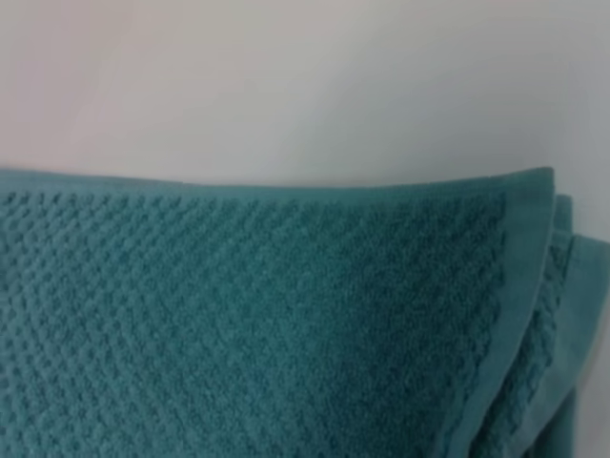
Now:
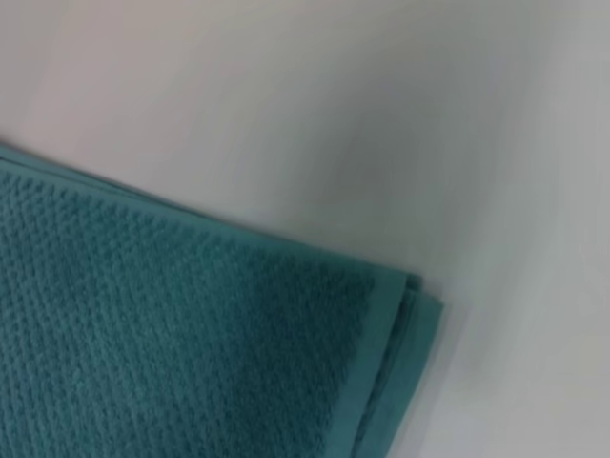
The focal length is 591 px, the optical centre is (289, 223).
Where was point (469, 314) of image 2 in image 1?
out of view
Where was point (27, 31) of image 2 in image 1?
[35, 27]
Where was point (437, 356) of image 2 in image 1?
out of view
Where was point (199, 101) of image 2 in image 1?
[255, 121]
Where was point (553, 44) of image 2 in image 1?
out of view
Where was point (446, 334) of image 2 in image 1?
out of view
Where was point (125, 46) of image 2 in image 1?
[160, 46]
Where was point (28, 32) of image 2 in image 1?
[36, 28]
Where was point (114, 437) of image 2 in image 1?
out of view
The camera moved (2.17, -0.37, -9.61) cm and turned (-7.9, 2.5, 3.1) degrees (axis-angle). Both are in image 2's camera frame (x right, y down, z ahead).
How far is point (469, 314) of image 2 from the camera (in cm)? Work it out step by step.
Same point in image 1: out of view, so can't triangulate
Depth ≈ 29.3 cm
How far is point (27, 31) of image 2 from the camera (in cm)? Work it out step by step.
Same point in image 1: (35, 27)
Lens distortion: small
Without the rotation = (35, 27) rotated by (7.9, -2.5, -3.1) degrees = (-25, -57)
Disparity in y = -57 - 31 = -88 px
Pixels from centre = -57 - 223 = -280 px
Depth = (focal length * move down - pixels from centre * move ahead) / disparity = (591 * (-0.37) - (-280) * (-9.61)) / (-88) = (-218.67 - 2690.8) / (-88) = -2909.47 / (-88) = 33.1 cm
